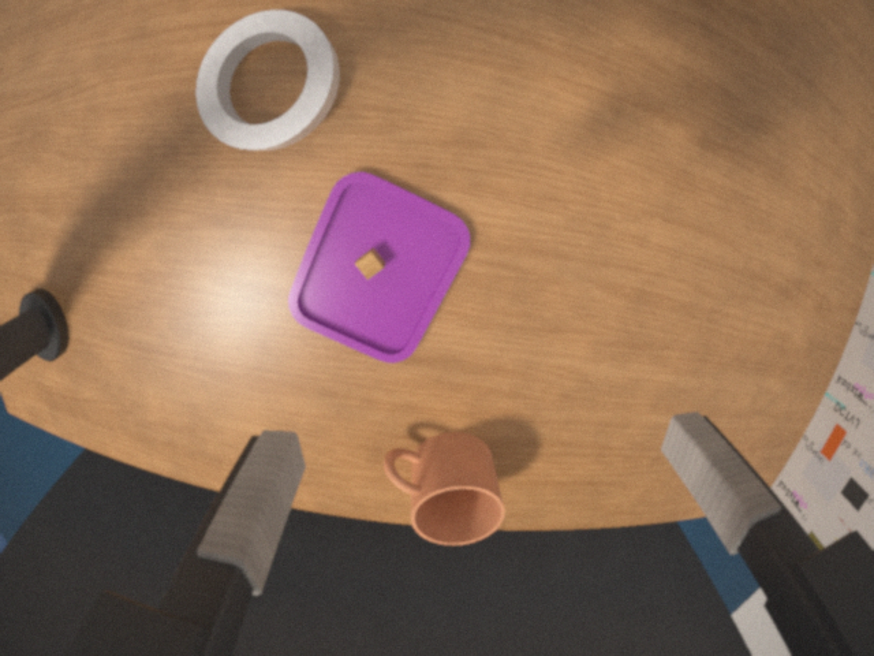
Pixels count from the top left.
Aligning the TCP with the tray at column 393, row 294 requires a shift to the left.
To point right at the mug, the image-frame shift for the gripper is down.
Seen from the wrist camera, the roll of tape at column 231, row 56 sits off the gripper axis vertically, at 17.2 cm up.
